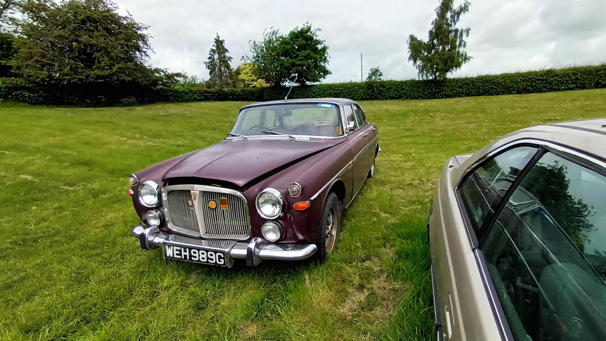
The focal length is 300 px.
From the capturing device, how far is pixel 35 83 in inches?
806

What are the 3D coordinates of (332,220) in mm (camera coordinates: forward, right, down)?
(3049, 301, 507)

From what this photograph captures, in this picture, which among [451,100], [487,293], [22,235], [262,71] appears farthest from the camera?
[262,71]

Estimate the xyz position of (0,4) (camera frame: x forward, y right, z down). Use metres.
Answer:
(24.36, -24.66, -13.53)

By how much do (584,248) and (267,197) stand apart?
1847 mm

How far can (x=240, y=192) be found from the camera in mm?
2418

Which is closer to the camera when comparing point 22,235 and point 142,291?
point 142,291

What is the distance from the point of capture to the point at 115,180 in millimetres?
6102

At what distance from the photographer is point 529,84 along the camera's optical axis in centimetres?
2230

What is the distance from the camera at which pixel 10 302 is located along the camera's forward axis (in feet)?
8.43

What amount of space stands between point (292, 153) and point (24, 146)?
9.21m

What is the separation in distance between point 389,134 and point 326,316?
10.4 metres

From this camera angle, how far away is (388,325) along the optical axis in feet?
7.02

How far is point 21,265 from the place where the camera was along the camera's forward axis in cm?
312

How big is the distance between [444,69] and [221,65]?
1364 inches

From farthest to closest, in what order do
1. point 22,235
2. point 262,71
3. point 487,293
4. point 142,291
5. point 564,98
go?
point 262,71
point 564,98
point 22,235
point 142,291
point 487,293

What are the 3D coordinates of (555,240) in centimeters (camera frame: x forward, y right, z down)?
(119, 100, 28)

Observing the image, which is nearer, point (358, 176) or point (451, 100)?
point (358, 176)

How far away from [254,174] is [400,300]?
5.08 feet

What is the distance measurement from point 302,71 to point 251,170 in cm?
2932

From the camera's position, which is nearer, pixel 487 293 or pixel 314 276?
pixel 487 293

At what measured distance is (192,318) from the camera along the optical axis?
7.69 ft

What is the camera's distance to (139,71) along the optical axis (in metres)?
23.4
